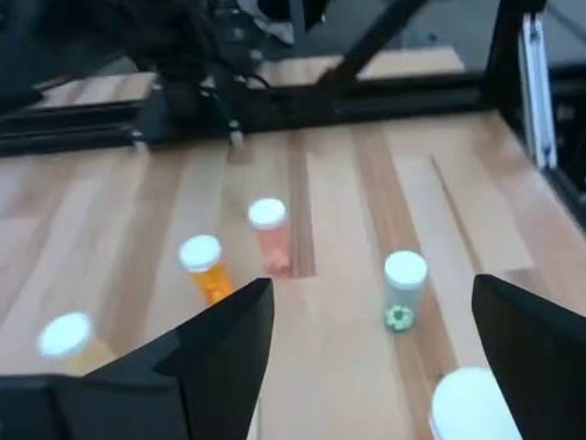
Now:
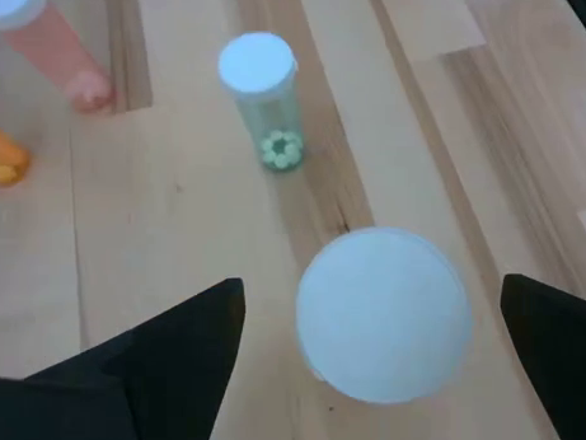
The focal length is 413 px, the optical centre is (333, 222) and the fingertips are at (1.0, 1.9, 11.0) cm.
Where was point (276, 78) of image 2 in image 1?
[418, 278]
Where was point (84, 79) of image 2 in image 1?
[281, 255]
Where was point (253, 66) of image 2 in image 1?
[405, 270]
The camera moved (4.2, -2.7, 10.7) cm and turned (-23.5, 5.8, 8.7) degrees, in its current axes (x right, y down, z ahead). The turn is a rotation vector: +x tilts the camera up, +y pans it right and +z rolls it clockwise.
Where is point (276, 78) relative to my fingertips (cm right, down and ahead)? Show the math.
Match in image 1: (418, 278)
Lens distortion: small
Corrected for the turn = (418, 278) rotated by (23.5, -5.8, -8.7) degrees = (371, 95)
Shift in x = 371 - 276 = 95 px
Pixels from centre = 371 - 333 = 38 px
Depth = (focal length * move right - pixels from centre * move ahead) / shift = (413 * 4.2 - 38 * 10.7) / 95 = (1734.6 - 406.6) / 95 = 1328 / 95 = 14.0 cm
Right of the camera = (x - centre x) * depth / focal length = (276 - 333) * 14.0 / 413 = -1.9 cm
Down from the camera = (y - centre y) * depth / focal length = (78 - 222) * 14.0 / 413 = -4.9 cm
From the fingertips = (right, down, depth) - fingertips = (-1.9, -4.9, 14.0) - (1.0, 1.9, 11.0) = (-2.9, -6.8, 3.0) cm
Between the fingers? no
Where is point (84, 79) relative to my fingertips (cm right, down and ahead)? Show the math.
Match in image 1: (281, 255)
Lens distortion: small
Corrected for the turn = (281, 255) rotated by (23.5, -5.8, -8.7) degrees = (226, 92)
Shift in x = 226 - 84 = 142 px
Pixels from centre = 226 - 333 = -107 px
Depth = (focal length * move right - pixels from centre * move ahead) / shift = (413 * 4.2 - (-107) * 10.7) / 142 = (1734.6 - (-1144.9)) / 142 = 2879.5 / 142 = 20.3 cm
Right of the camera: about -12.4 cm
Down from the camera: about -7.1 cm
From the fingertips = (right, down, depth) - fingertips = (-12.4, -7.1, 20.3) - (1.0, 1.9, 11.0) = (-13.4, -9.0, 9.3) cm
Between the fingers? no
